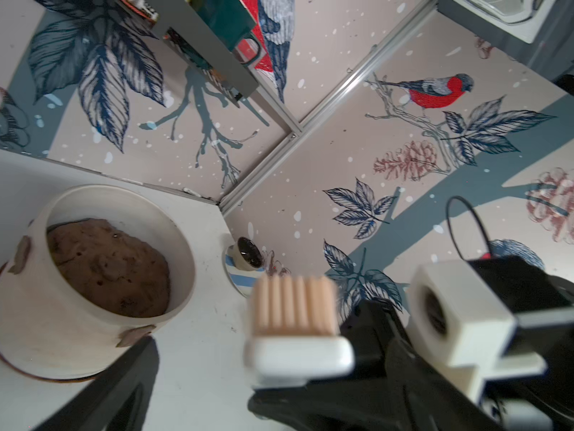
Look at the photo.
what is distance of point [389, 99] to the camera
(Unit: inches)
30.7 in from the camera.
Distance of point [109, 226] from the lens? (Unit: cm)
Roughly 38.0 cm.
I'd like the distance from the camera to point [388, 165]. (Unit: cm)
It's roughly 75.6 cm from the lens.
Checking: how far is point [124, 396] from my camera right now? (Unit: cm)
I'd estimate 7.4 cm.
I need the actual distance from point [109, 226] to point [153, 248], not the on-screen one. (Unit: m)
Somewhere around 0.075 m.
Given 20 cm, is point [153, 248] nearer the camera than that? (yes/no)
No
